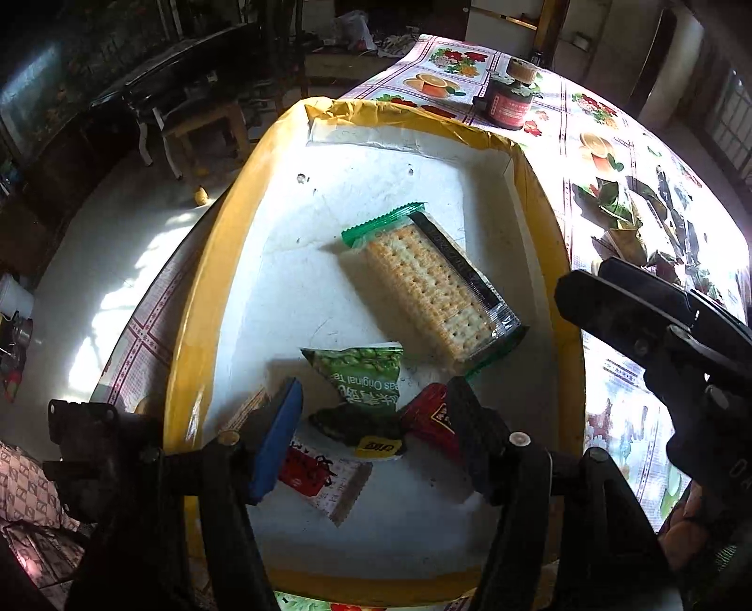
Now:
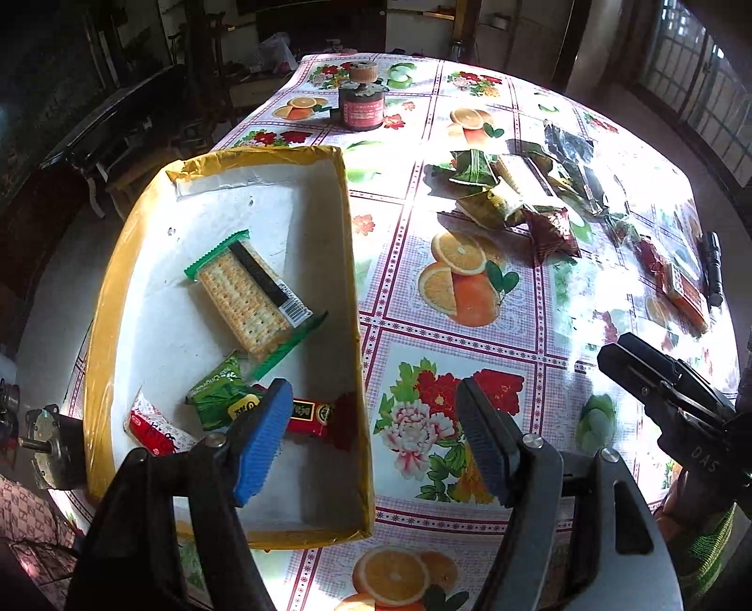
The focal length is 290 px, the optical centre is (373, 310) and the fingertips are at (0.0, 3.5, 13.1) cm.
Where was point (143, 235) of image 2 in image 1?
[271, 173]
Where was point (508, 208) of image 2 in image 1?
[648, 251]
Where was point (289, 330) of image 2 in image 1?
[501, 340]
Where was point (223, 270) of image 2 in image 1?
[406, 246]
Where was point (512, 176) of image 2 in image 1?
[641, 217]
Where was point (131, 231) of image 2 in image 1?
[260, 164]
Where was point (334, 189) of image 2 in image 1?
[504, 184]
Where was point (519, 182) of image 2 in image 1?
[646, 224]
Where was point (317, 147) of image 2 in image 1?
[493, 134]
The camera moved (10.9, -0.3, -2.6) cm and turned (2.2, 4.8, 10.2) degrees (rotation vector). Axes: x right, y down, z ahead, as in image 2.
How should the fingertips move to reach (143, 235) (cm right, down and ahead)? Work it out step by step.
Match in image 1: (271, 173)
Lens distortion: too large to triangulate
Depth by eye ≈ 19.0 cm
Right of the camera ≈ -20.4 cm
Down from the camera ≈ -6.6 cm
Offset = (right, down, depth) - fingertips = (-20.4, -6.6, 19.0) - (0.0, 3.5, 13.1) = (-20.4, -10.1, 5.9) cm
Between the fingers? no
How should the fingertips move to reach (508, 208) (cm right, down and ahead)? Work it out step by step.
Match in image 1: (648, 251)
Lens distortion: too large to triangulate
Depth by eye ≈ 21.6 cm
Right of the camera ≈ 11.5 cm
Down from the camera ≈ -8.6 cm
Offset = (right, down, depth) - fingertips = (11.5, -8.6, 21.6) - (0.0, 3.5, 13.1) = (11.5, -12.1, 8.5) cm
Between the fingers? no
